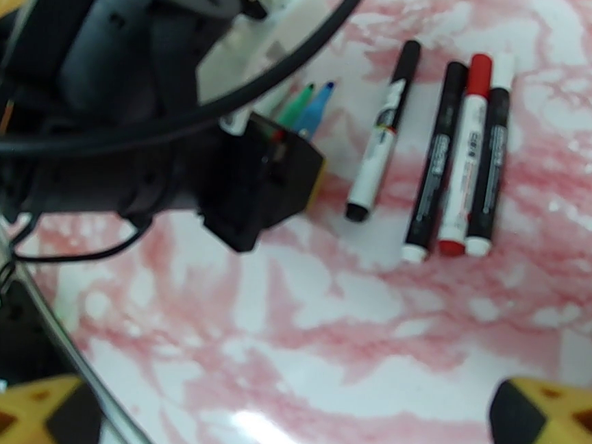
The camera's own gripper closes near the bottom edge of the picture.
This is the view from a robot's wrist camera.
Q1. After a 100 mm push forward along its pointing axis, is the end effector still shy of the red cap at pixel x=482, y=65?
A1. Yes

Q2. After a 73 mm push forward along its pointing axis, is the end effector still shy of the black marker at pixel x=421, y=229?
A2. Yes

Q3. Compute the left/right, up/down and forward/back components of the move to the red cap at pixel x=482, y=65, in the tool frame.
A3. 12.7 cm to the right, then 3.1 cm up, then 23.8 cm forward

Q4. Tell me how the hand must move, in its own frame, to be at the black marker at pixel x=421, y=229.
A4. 7.2 cm to the right, then 5.4 cm down, then 16.5 cm forward

